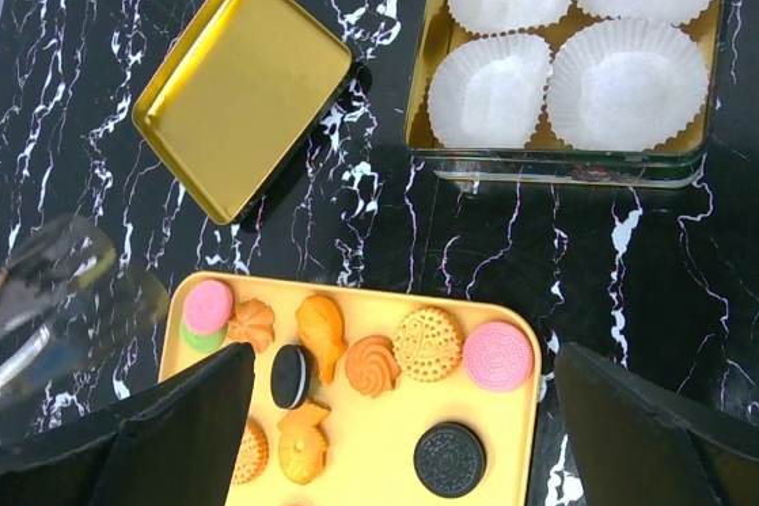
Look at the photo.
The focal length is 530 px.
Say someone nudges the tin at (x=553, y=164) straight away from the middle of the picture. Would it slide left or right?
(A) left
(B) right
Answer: (B)
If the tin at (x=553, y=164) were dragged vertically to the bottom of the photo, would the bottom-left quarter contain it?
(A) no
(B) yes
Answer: (A)
